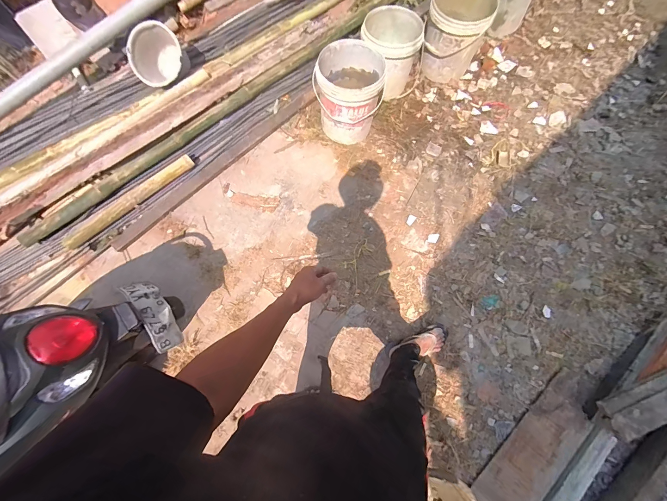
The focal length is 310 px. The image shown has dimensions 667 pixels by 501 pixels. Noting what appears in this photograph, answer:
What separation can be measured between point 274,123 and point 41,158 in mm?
1115

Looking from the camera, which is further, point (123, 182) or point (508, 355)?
point (123, 182)

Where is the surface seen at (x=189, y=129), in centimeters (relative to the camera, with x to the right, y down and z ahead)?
(-70.6, -59.3, 151.1)

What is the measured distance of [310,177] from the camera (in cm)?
152.3

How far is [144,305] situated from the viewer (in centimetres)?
98.3

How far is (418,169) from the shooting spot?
1552 millimetres

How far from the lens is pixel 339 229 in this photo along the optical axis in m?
1.469

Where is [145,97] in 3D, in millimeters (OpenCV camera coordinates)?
(-988, -804, 1611)

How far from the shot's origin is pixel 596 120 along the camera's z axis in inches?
63.38

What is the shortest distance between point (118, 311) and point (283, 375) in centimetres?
66.7

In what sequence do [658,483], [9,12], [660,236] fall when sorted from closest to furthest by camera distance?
[658,483] → [660,236] → [9,12]

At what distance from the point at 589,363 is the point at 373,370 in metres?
0.856

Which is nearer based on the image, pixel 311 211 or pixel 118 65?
pixel 311 211

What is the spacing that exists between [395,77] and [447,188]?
59.7cm

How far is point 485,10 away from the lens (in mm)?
1510

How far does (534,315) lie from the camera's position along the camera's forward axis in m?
1.324

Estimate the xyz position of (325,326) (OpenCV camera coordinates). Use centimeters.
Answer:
(-3.3, 33.3, 134.4)

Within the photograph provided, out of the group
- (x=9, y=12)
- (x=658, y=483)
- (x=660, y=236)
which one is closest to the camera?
(x=658, y=483)

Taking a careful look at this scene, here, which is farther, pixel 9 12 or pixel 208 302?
pixel 9 12

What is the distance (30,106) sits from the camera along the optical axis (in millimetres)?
1561

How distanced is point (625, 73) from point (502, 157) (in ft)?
2.950

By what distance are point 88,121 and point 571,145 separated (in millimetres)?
2477

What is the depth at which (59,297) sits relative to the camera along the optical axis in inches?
53.83
